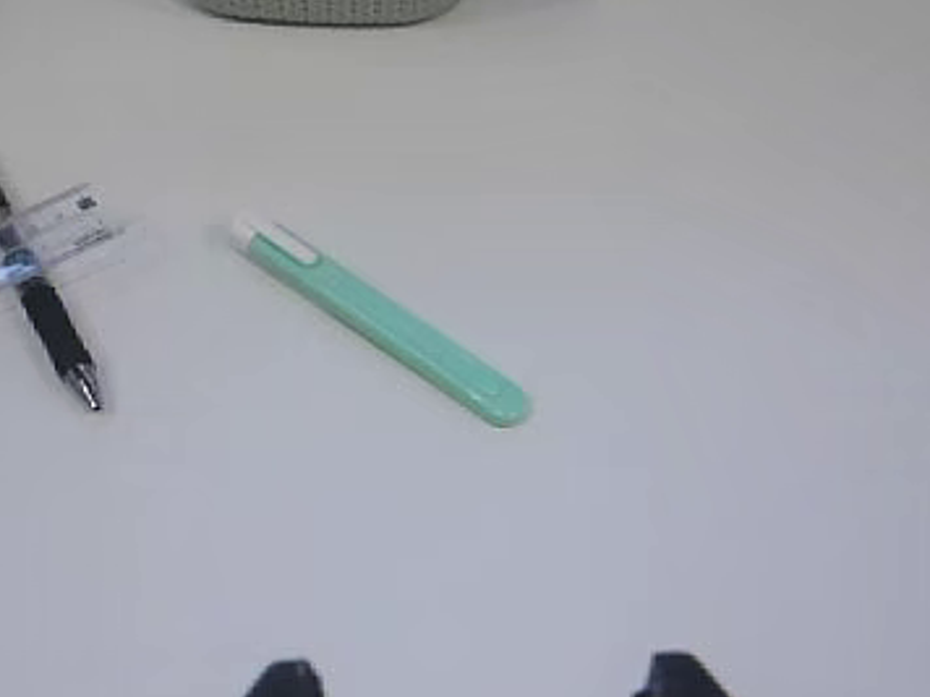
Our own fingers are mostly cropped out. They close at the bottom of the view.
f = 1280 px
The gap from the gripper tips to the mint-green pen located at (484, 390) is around 0.300 m.
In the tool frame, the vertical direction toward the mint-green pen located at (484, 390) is down.
